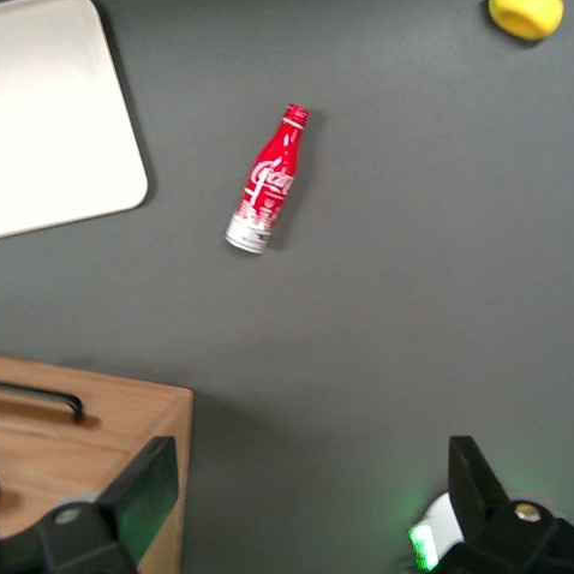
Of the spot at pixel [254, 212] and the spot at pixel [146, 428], the spot at pixel [146, 428] is higher.
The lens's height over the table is 62.5cm.
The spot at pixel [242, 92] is 0.0cm above the table.
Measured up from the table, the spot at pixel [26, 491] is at 24.6cm.
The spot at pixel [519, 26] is 2.3cm above the table.
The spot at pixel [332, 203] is 0.0cm above the table.
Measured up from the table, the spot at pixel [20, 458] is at 20.4cm.
